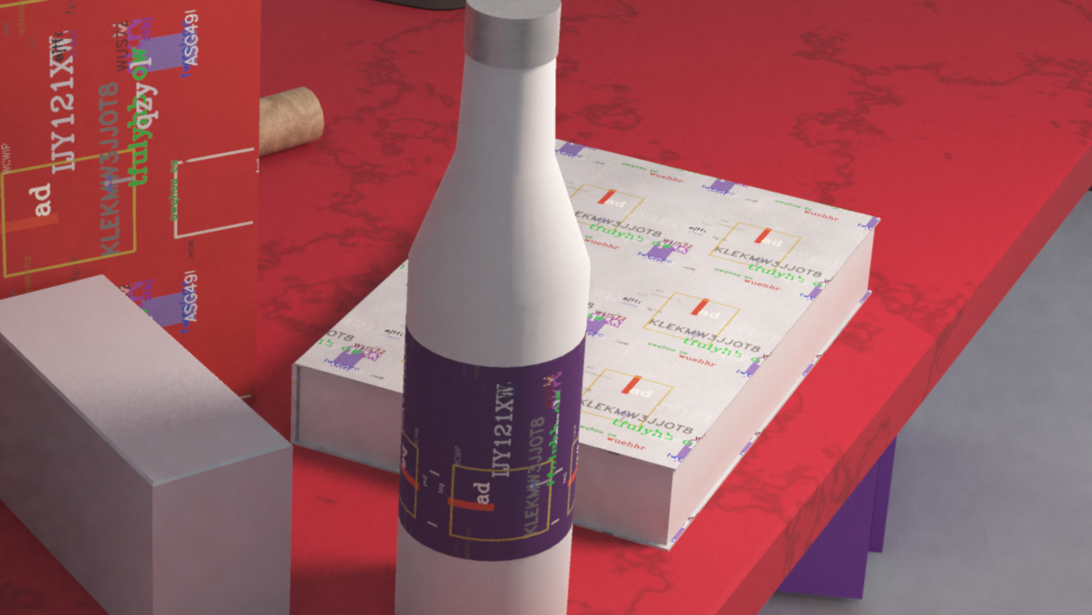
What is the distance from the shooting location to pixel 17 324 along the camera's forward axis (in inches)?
44.80

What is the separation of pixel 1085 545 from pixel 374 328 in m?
1.410

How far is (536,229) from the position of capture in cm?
103.0

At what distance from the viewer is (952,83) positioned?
5.039 ft

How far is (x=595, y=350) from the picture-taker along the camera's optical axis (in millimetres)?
1218

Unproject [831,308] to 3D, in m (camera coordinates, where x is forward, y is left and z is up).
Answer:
(1.296, -0.115, 0.000)

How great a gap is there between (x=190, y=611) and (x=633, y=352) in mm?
221

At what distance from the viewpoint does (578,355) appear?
1060 mm

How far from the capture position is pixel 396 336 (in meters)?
1.219

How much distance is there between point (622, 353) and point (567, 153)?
17.2 centimetres

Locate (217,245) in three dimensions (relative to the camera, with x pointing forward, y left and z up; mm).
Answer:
(1195, 122, 23)

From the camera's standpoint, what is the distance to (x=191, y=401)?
3.601 feet

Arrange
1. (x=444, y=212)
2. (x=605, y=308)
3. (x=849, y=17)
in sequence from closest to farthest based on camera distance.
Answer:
(x=444, y=212), (x=605, y=308), (x=849, y=17)

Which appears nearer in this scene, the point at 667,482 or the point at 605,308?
the point at 667,482

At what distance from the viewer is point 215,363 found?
1.219 meters

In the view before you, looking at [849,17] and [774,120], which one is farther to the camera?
[849,17]

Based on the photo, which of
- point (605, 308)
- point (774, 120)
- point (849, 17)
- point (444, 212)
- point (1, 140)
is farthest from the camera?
point (849, 17)

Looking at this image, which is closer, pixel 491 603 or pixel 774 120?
pixel 491 603

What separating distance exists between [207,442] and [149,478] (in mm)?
29

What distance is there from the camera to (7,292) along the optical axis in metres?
1.159

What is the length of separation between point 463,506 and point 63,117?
20.7 centimetres

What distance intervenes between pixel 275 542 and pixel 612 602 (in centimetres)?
12.4

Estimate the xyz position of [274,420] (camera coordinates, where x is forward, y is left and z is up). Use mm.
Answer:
(1228, 104, -43)
